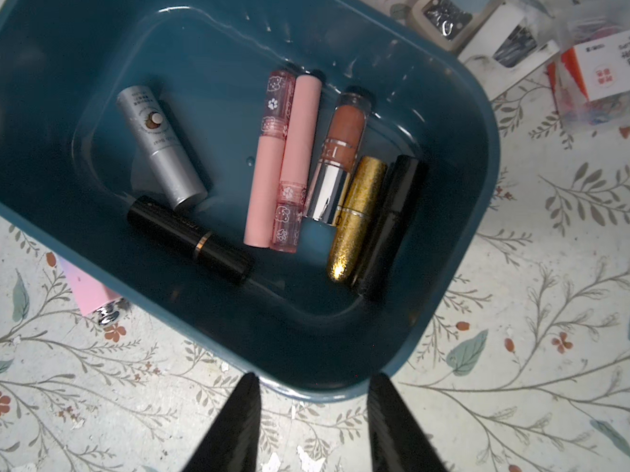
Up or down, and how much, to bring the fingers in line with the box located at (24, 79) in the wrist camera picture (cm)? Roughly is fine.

7 centimeters up

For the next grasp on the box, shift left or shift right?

Left

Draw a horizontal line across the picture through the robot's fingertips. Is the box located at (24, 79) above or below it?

Above

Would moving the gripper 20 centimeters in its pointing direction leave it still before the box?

No

